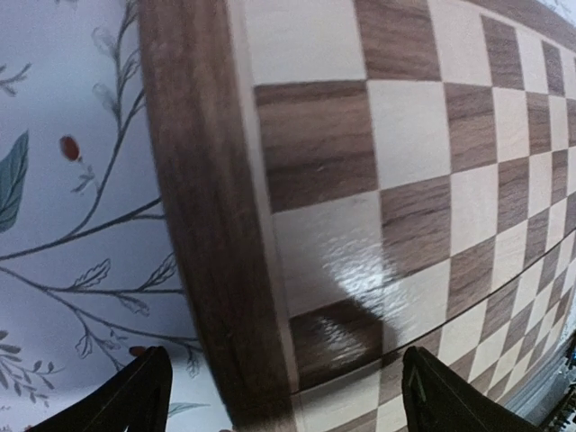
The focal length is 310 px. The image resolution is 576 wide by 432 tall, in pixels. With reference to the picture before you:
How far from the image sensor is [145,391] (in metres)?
0.07

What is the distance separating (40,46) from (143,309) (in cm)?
9.0

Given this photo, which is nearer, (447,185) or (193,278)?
(193,278)

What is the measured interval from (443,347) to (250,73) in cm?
12.3

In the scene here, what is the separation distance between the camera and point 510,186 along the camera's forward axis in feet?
0.34

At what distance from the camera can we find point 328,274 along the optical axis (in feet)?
0.26

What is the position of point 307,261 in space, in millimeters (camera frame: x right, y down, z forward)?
(6, 13, 77)

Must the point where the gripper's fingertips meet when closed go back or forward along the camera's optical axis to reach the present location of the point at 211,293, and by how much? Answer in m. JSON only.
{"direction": "back", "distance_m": 0.023}

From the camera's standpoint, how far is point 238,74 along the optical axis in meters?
0.06

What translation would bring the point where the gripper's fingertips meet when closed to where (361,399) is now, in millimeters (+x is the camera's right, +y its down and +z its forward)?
(28, 18, 3)

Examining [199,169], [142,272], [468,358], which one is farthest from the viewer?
[468,358]

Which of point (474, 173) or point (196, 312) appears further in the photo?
point (474, 173)

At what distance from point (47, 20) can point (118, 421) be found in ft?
0.38

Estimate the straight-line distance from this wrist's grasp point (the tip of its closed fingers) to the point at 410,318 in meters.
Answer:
0.04

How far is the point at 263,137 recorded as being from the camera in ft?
0.22

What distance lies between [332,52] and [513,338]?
18.5cm

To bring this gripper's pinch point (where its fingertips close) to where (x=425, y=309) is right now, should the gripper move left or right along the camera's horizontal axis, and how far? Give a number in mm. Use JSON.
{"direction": "right", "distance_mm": 49}

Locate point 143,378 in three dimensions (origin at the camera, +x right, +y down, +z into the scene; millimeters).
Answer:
(-42, 49, 75)

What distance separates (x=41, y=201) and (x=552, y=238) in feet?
0.78

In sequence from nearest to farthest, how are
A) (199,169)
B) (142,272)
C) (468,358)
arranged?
(199,169), (142,272), (468,358)

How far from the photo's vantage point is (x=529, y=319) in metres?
0.14

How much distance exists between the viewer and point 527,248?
120 millimetres

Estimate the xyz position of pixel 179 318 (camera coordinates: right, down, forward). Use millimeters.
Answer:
(-35, 36, 94)

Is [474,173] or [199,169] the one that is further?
[474,173]

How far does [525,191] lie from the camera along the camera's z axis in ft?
0.36

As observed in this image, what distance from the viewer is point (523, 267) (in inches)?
4.80
